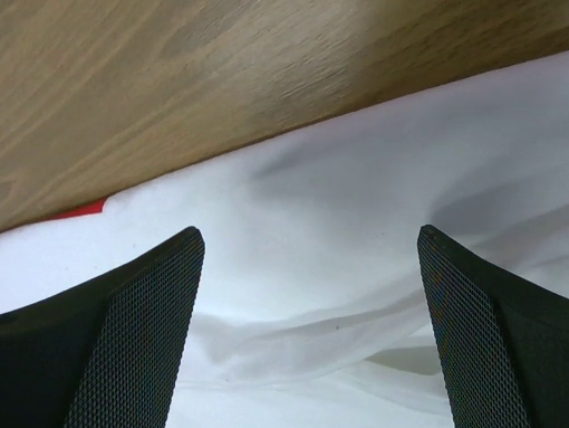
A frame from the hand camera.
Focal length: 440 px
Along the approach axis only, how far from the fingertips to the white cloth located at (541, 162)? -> 0.6 centimeters
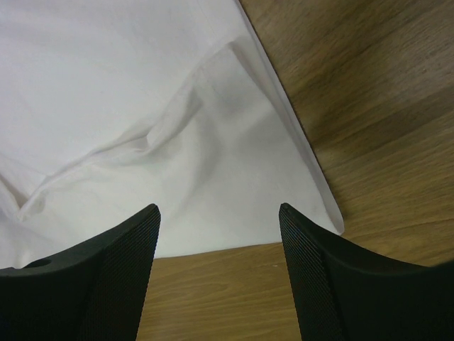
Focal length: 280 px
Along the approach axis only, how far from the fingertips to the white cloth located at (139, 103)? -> 8.7 centimeters
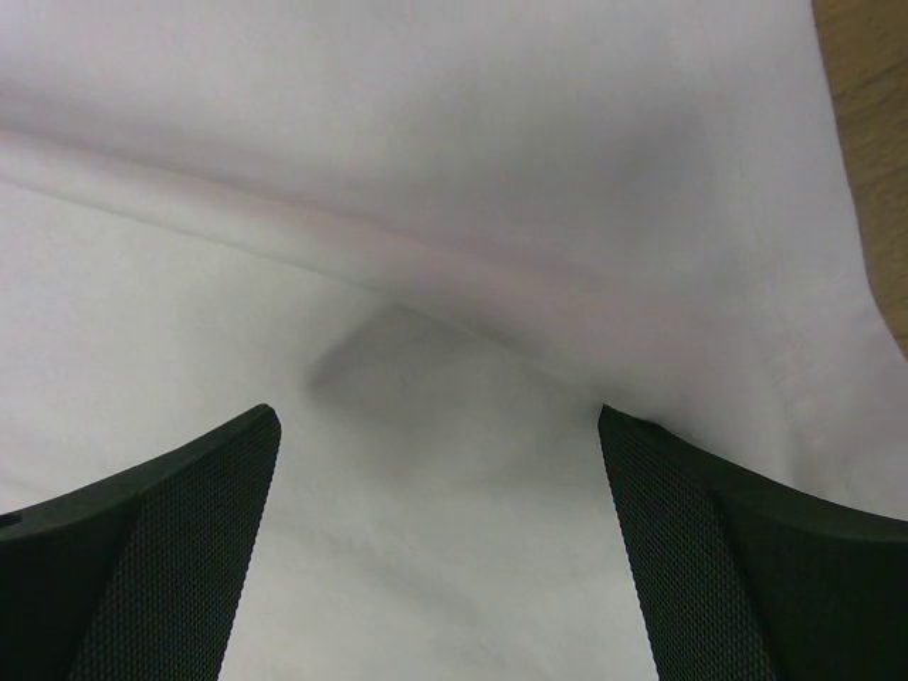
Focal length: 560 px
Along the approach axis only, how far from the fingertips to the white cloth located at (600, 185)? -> 2.9 centimeters
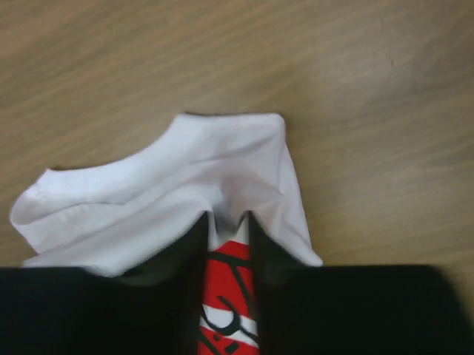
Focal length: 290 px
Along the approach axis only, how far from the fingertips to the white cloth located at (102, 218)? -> 5.9 centimeters
